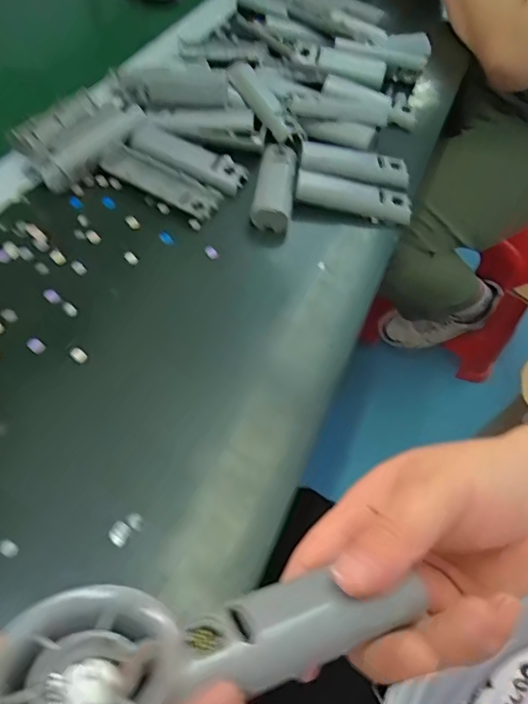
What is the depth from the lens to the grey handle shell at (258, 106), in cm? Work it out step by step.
Edges: (233, 65), (291, 138)
Physical size across the view ~ 9.2 cm
Apparent size = sqrt((291 - 233)**2 + (138 - 65)**2) = 93 px
Focal length ~ 510 px
Depth = focal length * physical size / apparent size = 510 * 9.2 / 93 = 50.5 cm
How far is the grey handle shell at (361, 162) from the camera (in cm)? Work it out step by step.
Edges: (300, 153), (409, 176)
Physical size across the view ~ 10.4 cm
Apparent size = sqrt((409 - 300)**2 + (176 - 153)**2) = 111 px
Depth = focal length * physical size / apparent size = 510 * 10.4 / 111 = 47.8 cm
